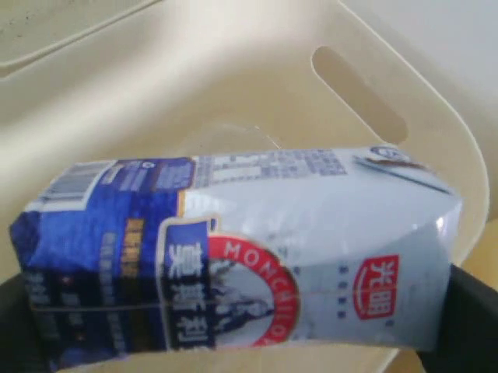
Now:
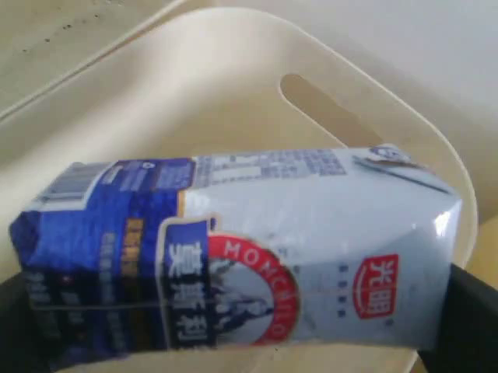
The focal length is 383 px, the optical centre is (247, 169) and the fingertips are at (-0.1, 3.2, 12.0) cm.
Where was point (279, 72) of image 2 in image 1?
[312, 44]
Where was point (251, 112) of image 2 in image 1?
[278, 82]
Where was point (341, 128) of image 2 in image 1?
[366, 107]
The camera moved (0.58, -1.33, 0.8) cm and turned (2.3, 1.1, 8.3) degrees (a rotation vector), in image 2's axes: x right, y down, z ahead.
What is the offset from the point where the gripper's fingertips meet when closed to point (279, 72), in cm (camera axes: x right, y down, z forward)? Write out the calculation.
Match in image 1: (312, 44)
Lens distortion: small
Corrected for the turn = (312, 44) rotated by (-2.3, -1.1, -8.3) degrees = (286, 54)
Parallax in y = 54 − 72 = -18 px
Pixels from centre = 54 − 169 = -115 px
Depth = (focal length × move down − pixels from centre × move ahead) ÷ parallax = (383 × (-1.33) − (-115) × 0.8) ÷ (-18) = (-509.39 − (-92)) ÷ (-18) = -417.39 ÷ (-18) = 23.2 cm
Right of the camera = (x − centre x) × depth ÷ focal length = (279 − 247) × 23.2 ÷ 383 = 1.9 cm
Down from the camera = (y − centre y) × depth ÷ focal length = (72 − 169) × 23.2 ÷ 383 = -5.9 cm
From the fingertips = (right, down, depth) − fingertips = (1.9, -5.9, 23.2) − (-0.1, 3.2, 12.0) = (2.0, -9.1, 11.2) cm
Would the fingertips close on that exact spot? no
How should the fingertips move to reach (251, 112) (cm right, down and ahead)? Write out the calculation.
Match in image 1: (278, 82)
Lens distortion: small
Corrected for the turn = (278, 82) rotated by (-2.3, -1.1, -8.3) degrees = (259, 95)
Parallax in y = 95 − 112 = -17 px
Pixels from centre = 95 − 169 = -74 px
Depth = (focal length × move down − pixels from centre × move ahead) ÷ parallax = (383 × (-1.33) − (-74) × 0.8) ÷ (-17) = (-509.39 − (-59.2)) ÷ (-17) = -450.19 ÷ (-17) = 26.5 cm
Right of the camera = (x − centre x) × depth ÷ focal length = (251 − 247) × 26.5 ÷ 383 = 0.3 cm
Down from the camera = (y − centre y) × depth ÷ focal length = (112 − 169) × 26.5 ÷ 383 = -3.9 cm
From the fingertips = (right, down, depth) − fingertips = (0.3, -3.9, 26.5) − (-0.1, 3.2, 12.0) = (0.4, -7.1, 14.5) cm
Would the fingertips close on that exact spot? no
